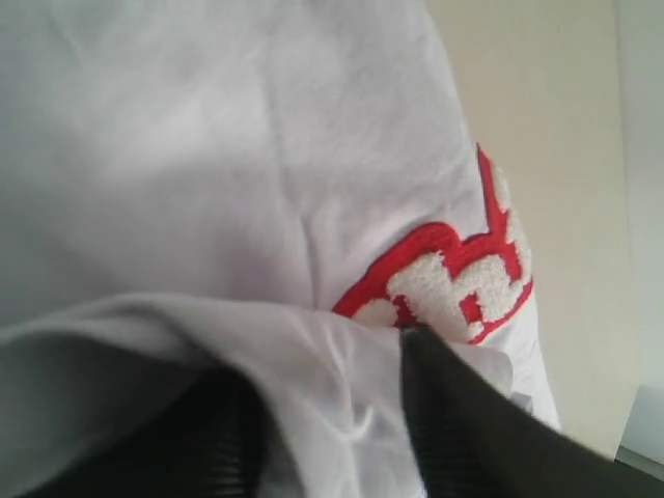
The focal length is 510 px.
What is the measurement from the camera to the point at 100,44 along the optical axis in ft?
0.36

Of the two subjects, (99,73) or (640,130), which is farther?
(640,130)

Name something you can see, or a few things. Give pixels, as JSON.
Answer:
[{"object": "logo", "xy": [457, 280]}, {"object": "T-shirt", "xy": [208, 156]}]

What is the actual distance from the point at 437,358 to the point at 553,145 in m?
0.29

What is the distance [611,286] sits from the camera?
0.56 meters

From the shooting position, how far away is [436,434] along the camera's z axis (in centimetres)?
9.2

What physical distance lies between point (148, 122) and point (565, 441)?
0.349 ft

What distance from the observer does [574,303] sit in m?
0.47

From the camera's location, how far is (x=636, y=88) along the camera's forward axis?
1.344 feet

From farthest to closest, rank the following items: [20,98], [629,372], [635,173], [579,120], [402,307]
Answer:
1. [629,372]
2. [635,173]
3. [579,120]
4. [402,307]
5. [20,98]

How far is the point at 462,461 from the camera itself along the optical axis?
0.248ft

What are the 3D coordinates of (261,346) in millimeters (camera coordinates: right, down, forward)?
(-14, 25, 108)

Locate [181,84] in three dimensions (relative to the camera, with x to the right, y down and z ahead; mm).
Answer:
(-37, -35, 126)

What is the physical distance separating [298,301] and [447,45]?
5.15 inches

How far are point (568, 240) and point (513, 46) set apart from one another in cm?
20.7

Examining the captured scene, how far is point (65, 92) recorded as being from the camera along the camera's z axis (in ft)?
0.36

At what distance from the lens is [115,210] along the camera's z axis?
122 mm

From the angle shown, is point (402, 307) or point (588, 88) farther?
point (588, 88)
